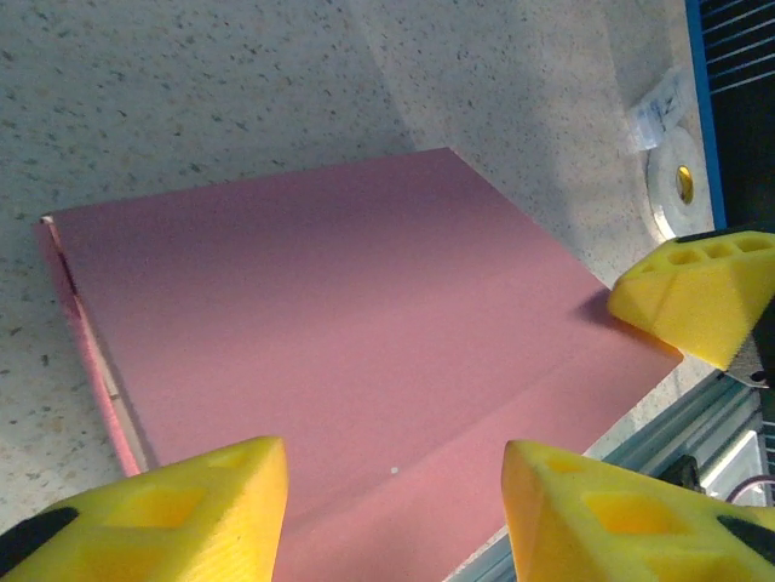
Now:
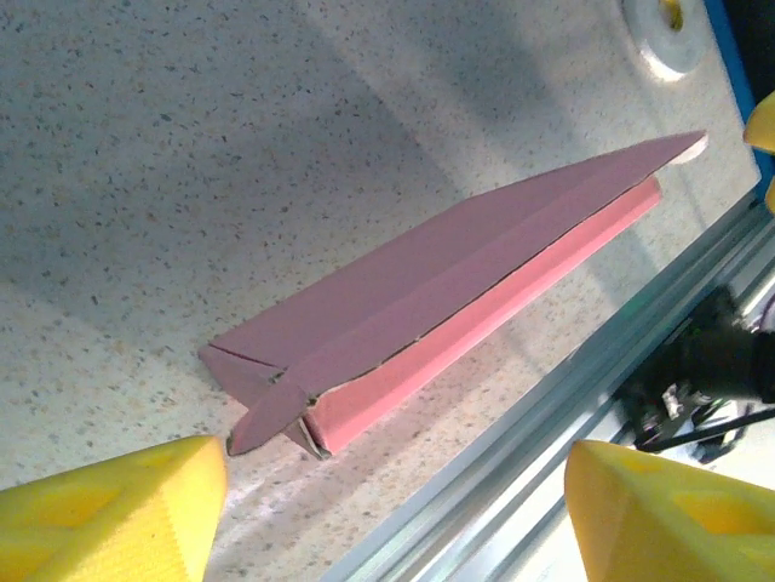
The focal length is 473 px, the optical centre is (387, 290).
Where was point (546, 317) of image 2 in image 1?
hidden
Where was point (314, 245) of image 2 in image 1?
hidden
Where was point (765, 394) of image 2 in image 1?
moved
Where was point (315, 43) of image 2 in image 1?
[372, 132]
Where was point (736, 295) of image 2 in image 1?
[698, 465]
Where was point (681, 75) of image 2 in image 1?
hidden
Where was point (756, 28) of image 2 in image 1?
[745, 218]
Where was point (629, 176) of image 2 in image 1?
moved
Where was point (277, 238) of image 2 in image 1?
hidden
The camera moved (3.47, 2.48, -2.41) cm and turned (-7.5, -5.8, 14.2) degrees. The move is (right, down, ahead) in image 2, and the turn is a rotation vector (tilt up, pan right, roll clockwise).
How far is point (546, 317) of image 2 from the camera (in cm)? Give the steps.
Same point in image 1: hidden, so can't triangulate
Depth: about 35.9 cm
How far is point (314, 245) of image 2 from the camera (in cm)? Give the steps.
Same point in image 1: hidden, so can't triangulate
Depth: about 27.1 cm
